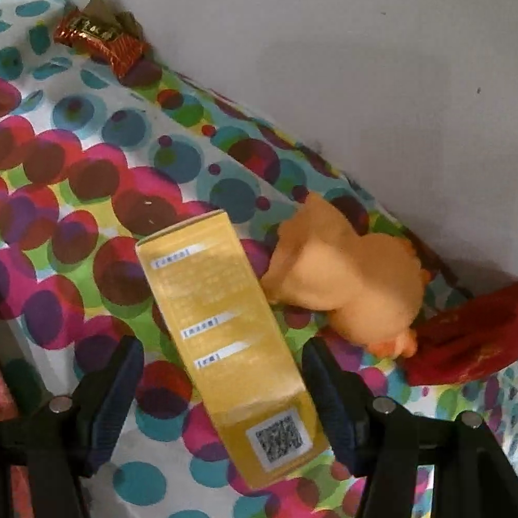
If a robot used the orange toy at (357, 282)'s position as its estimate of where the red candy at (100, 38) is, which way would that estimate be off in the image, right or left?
right

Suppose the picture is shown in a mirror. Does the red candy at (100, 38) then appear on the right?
yes

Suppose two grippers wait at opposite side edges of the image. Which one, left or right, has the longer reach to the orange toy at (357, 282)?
left

